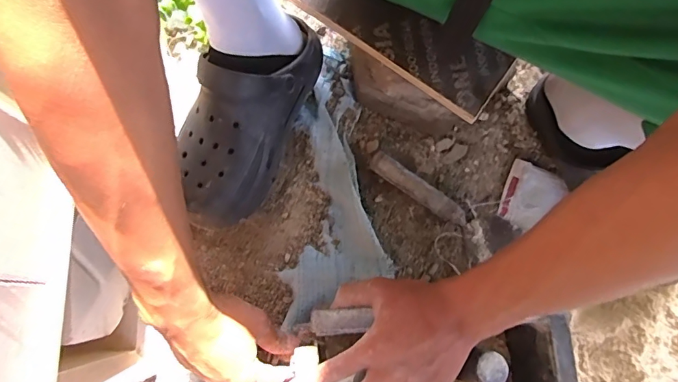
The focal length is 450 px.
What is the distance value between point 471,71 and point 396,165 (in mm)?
140

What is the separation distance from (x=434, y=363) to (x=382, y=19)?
0.344 metres

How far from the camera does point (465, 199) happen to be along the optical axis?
562mm

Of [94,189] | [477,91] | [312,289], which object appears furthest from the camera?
[312,289]

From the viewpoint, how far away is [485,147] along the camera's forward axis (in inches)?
22.83

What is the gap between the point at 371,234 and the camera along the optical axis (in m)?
0.539

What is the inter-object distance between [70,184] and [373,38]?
329mm

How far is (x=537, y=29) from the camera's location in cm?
33.0

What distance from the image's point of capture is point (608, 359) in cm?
51.5

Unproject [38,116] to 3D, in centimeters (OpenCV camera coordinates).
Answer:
(-14.5, -3.6, 21.6)

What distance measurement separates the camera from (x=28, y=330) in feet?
0.937

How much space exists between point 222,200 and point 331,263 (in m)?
0.152

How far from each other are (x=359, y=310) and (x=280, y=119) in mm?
225

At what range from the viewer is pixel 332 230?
1.787 ft

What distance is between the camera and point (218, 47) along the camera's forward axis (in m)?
0.463

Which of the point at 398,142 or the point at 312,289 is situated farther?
the point at 398,142

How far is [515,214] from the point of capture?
553 mm

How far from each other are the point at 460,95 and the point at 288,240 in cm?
25.4

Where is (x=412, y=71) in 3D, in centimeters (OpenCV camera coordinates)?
(7.6, -12.4, 46.4)

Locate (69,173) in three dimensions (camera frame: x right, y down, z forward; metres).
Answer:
(-0.147, -0.009, 0.243)

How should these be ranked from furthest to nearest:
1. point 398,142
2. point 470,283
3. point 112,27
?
1. point 398,142
2. point 470,283
3. point 112,27

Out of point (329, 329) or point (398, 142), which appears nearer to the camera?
point (329, 329)
